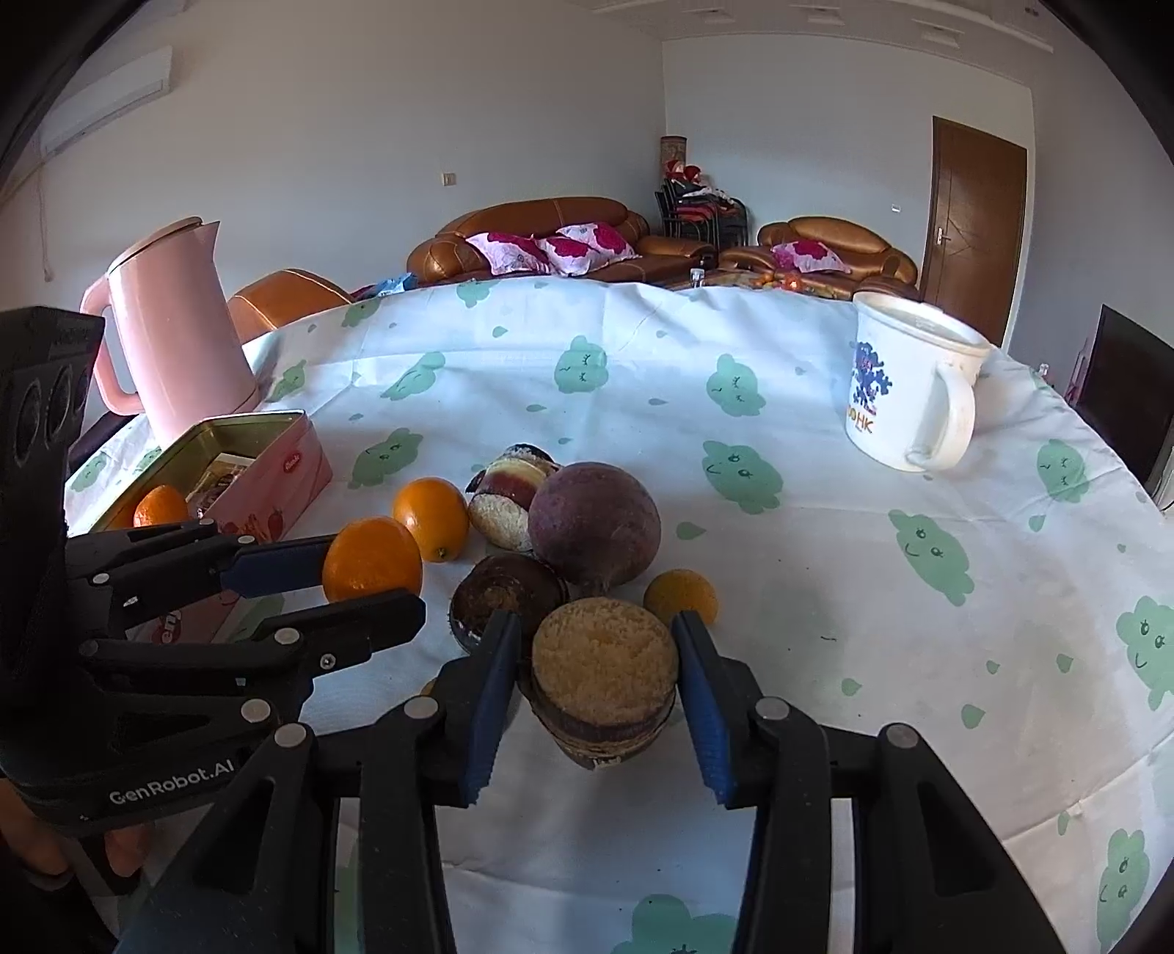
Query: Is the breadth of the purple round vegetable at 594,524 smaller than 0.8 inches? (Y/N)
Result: N.
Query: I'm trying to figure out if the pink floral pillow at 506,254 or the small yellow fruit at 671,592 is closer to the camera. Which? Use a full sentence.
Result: Between the pink floral pillow at 506,254 and the small yellow fruit at 671,592, the one closer to the camera is the small yellow fruit.
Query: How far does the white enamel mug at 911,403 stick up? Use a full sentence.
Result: The white enamel mug at 911,403 stands 3.6 inches high.
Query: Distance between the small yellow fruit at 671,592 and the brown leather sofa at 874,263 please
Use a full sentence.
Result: A straight line from the small yellow fruit at 671,592 to the brown leather sofa at 874,263 would be 142.7 inches long.
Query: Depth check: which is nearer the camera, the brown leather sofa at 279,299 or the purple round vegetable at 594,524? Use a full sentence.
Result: Checking the brown leather sofa at 279,299 against the purple round vegetable at 594,524, the one with less depth is the purple round vegetable.
